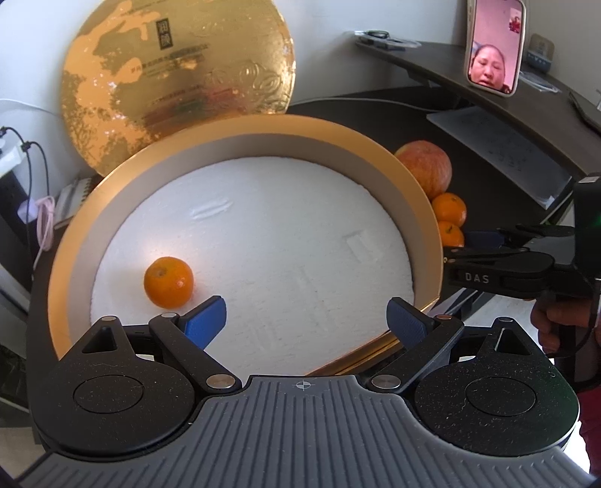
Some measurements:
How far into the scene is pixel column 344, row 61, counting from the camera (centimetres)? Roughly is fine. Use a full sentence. Pixel column 344, row 61 lies at roughly 51 cm from the camera.
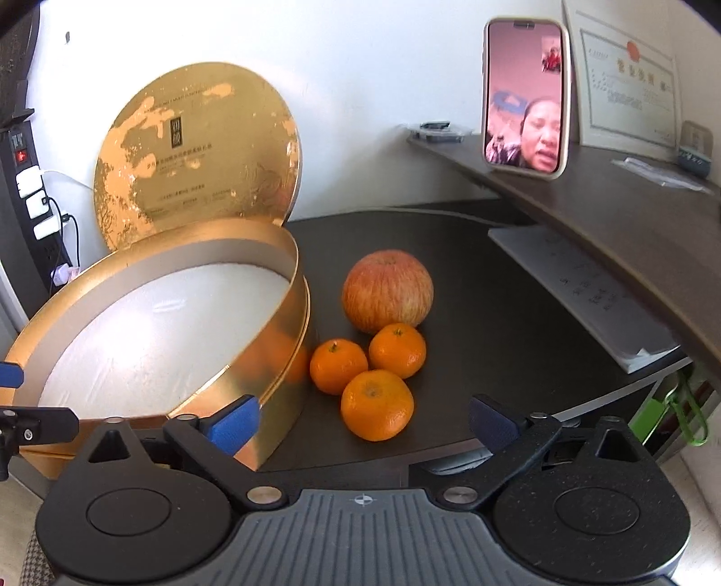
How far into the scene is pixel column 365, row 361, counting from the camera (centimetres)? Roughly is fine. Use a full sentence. Pixel column 365, row 361 lies at roughly 25 cm from the camera.
